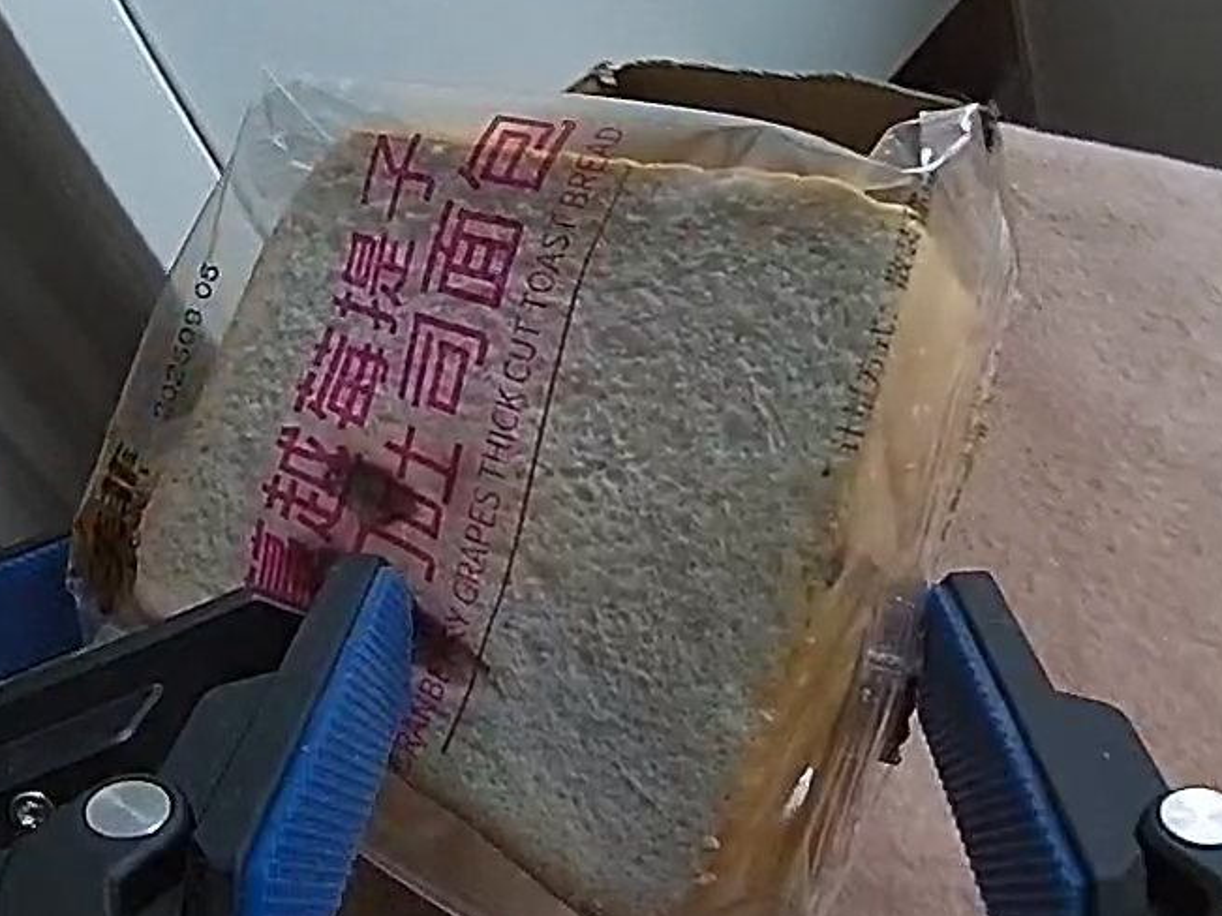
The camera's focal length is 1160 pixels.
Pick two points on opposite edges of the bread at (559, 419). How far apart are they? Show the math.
Actual span ≈ 7.0 cm
Edge pixels: (446, 809), (635, 162)
Span in the image = √((635 − 446)² + (809 − 162)²) = 674 px
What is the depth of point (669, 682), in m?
0.101
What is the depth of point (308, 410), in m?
0.135
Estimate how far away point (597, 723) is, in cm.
10.4
